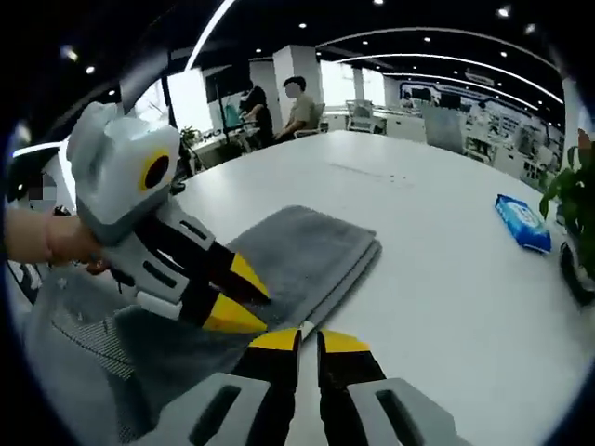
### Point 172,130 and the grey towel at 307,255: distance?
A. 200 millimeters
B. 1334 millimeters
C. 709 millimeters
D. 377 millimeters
A. 200 millimeters

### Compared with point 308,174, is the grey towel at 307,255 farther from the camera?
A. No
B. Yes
A. No

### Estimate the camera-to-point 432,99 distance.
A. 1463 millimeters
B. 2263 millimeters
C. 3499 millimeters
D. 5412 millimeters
C. 3499 millimeters

